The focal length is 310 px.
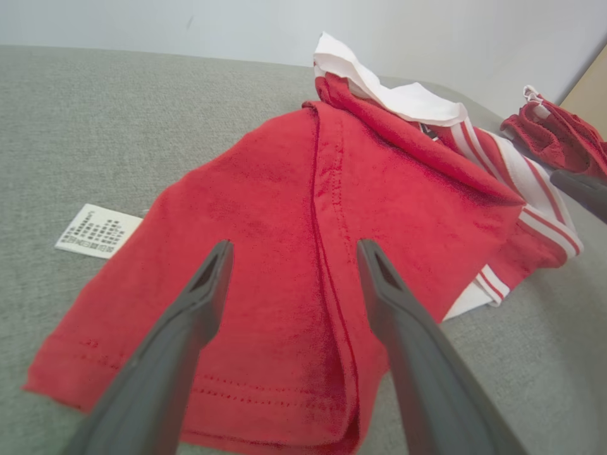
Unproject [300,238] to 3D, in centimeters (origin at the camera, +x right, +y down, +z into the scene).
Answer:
(-0.2, 0.6, 17.3)

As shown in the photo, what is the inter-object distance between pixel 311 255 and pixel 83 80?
233mm

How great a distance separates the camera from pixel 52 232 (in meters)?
0.13

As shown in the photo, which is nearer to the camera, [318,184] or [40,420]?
[40,420]

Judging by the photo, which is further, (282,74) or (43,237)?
(282,74)

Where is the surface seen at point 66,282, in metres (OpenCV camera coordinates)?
(-0.098, 0.023, 0.120)

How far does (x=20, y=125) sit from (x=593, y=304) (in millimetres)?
411

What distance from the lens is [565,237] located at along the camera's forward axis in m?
0.21

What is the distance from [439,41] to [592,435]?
79.0 cm

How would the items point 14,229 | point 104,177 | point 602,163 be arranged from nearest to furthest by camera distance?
point 14,229 < point 104,177 < point 602,163

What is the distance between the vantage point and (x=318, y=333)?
0.14 metres

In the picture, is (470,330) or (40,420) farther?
(470,330)

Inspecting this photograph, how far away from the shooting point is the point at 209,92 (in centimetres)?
28.0

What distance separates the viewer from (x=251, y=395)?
11.3cm

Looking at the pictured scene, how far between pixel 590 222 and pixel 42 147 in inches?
18.87

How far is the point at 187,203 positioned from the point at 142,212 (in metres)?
0.02

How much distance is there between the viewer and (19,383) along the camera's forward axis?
0.09 meters

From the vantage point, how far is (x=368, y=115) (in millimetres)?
234

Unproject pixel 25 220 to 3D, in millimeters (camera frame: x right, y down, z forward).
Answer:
(-127, -4, 132)

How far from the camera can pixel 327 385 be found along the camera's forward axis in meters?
0.12

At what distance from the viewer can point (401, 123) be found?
0.764 feet

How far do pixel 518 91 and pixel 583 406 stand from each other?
1068mm

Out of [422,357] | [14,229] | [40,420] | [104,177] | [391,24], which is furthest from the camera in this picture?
[391,24]
